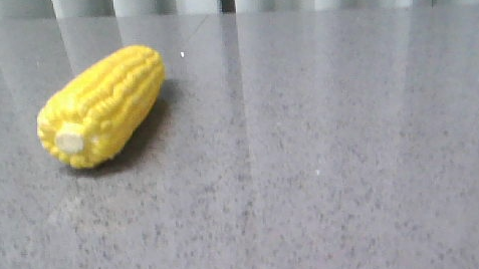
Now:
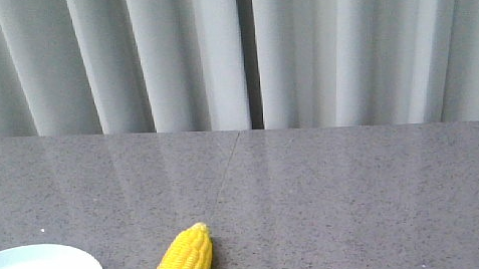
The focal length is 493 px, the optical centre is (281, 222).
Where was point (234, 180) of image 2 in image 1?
[198, 43]
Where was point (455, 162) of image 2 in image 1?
[446, 28]
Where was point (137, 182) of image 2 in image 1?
[87, 45]
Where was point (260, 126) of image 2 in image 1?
[231, 11]
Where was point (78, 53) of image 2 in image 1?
out of view
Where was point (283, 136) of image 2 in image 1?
[256, 16]
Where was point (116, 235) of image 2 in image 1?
[56, 79]
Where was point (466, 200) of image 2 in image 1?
[459, 50]
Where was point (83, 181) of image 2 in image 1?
[26, 46]
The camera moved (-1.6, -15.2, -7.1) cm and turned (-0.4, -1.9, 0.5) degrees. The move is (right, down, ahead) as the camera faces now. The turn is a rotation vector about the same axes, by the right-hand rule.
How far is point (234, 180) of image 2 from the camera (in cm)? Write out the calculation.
In image 1: (198, 43)
Lens distortion: small
With the camera's turn undone = (198, 43) rotated by (0.4, 1.9, -0.5) degrees = (213, 41)
Disparity in y = 41 - 180 = -139 px
Pixels from centre = 41 - 222 = -181 px
Depth = (focal length × move down - pixels from centre × move ahead) / disparity = (493 × (-15.2) - (-181) × (-7.1)) / (-139) = (-7493.6 - 1285.1) / (-139) = -8778.7 / (-139) = 63.2 cm
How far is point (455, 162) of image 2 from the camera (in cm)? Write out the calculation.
In image 1: (446, 28)
Lens distortion: small
With the camera's turn undone = (446, 28) rotated by (0.4, 1.9, -0.5) degrees = (463, 20)
Disparity in y = 20 - 162 = -142 px
Pixels from centre = 20 - 222 = -202 px
Depth = (focal length × move down - pixels from centre × move ahead) / disparity = (493 × (-15.2) - (-202) × (-7.1)) / (-142) = (-7493.6 - 1434.2) / (-142) = -8927.8 / (-142) = 62.9 cm
